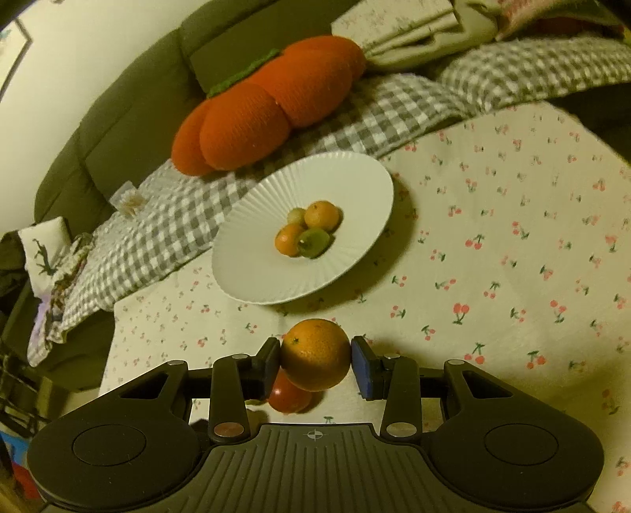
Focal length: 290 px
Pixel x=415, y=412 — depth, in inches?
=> In camera coordinates, pixel x=415, y=412 has a depth of 2.5 in.
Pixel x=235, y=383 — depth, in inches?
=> In camera coordinates, pixel x=235, y=383 has a depth of 3.1 in.
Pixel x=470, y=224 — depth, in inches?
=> In camera coordinates, pixel x=470, y=224 has a depth of 9.1 in.
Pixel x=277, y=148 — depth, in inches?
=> In camera coordinates, pixel x=277, y=148 has a depth of 14.1 in.
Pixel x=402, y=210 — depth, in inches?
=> In camera coordinates, pixel x=402, y=210 has a depth of 11.2 in.
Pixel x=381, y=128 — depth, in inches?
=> In camera coordinates, pixel x=381, y=128 has a depth of 13.0 in.
